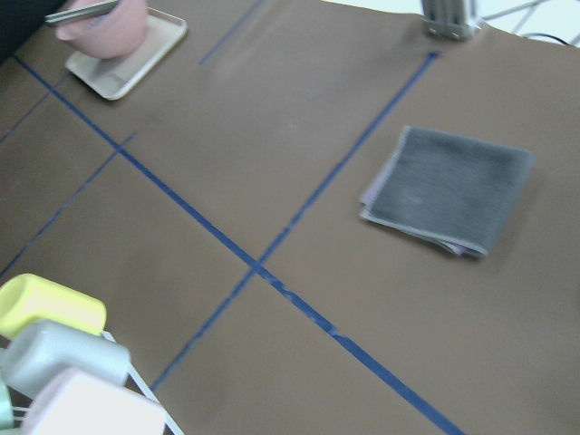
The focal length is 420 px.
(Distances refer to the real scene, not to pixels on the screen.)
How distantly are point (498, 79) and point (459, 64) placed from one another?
0.053 metres

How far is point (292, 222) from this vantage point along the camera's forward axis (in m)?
0.494

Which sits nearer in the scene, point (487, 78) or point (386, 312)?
point (386, 312)

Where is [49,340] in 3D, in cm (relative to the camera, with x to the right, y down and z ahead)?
(-20.1, 10.3, 34.8)

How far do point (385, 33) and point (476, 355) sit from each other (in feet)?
1.457

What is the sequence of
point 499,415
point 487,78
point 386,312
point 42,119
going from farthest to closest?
point 42,119 > point 487,78 > point 386,312 > point 499,415

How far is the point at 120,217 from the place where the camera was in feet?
2.082

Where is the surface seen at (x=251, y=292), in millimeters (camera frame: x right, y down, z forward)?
(-45, 86, 471)

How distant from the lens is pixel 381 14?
61.1 cm

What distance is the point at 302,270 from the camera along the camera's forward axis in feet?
1.501

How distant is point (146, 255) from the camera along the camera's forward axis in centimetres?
57.0

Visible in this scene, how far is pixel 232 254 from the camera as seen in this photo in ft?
1.672

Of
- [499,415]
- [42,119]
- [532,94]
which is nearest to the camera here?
[499,415]

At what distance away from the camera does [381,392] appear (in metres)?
0.365

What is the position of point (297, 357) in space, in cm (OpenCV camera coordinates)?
(0.6, 13.9, 41.2)

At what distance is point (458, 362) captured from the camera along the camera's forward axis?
351 millimetres

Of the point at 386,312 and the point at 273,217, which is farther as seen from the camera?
the point at 273,217

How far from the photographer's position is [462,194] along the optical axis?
40.7 cm

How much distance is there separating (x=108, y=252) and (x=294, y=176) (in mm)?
299

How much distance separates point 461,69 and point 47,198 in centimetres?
70.1

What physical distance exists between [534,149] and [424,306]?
0.626 feet

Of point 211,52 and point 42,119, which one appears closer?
point 211,52

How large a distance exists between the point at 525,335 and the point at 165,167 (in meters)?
0.523
